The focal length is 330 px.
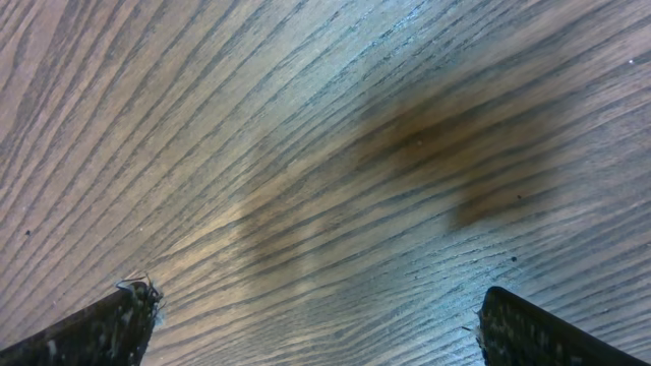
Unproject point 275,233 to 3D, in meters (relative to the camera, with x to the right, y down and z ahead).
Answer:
(-0.021, 0.022, 0.143)

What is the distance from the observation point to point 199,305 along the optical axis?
0.548 feet

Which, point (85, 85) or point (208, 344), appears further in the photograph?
point (208, 344)

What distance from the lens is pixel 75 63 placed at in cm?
14.8

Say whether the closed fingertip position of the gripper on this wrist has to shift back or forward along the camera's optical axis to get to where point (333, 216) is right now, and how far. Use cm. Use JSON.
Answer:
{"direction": "forward", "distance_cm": 3.9}

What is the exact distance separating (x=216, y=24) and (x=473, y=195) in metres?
0.12

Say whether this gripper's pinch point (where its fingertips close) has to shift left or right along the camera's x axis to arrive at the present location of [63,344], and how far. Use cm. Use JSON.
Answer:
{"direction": "left", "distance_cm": 5.0}

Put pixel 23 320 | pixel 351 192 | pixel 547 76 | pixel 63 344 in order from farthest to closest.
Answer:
pixel 23 320, pixel 351 192, pixel 547 76, pixel 63 344

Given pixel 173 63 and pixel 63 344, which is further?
pixel 173 63

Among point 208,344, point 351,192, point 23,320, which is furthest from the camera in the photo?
point 23,320

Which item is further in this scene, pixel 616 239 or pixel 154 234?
pixel 154 234

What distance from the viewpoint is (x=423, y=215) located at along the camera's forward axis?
0.12 metres

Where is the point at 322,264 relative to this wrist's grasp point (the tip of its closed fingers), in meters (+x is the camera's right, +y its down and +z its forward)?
(0.000, 0.001, 0.046)

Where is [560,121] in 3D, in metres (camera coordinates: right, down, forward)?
(0.076, -0.019, 0.104)

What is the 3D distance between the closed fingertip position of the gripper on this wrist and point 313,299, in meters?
0.06

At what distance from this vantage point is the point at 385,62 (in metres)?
0.11

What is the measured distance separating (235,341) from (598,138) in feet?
0.57

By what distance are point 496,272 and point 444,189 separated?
3.8 centimetres

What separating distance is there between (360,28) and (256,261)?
0.10 metres

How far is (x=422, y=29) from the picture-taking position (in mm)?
107

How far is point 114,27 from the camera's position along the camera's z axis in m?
0.14

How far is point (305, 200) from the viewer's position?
135 millimetres

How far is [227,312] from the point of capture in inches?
6.43

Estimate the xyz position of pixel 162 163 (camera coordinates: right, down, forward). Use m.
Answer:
(-0.073, -0.008, 0.150)

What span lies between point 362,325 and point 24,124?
0.19 metres

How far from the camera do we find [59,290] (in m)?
0.20

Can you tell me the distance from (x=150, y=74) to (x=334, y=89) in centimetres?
8.1
